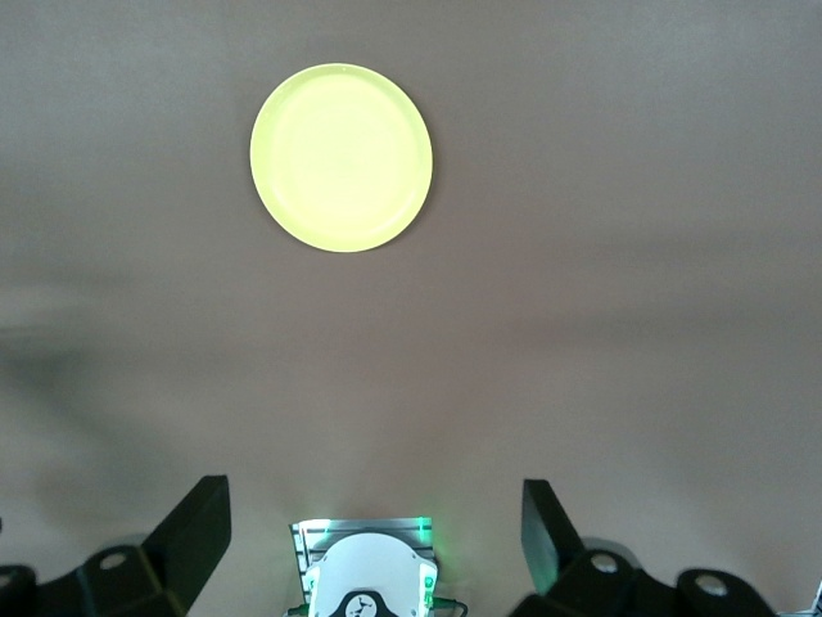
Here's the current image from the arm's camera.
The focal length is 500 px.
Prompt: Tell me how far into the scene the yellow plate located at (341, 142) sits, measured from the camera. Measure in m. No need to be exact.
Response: 0.51 m

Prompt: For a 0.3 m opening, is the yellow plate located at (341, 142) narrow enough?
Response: yes

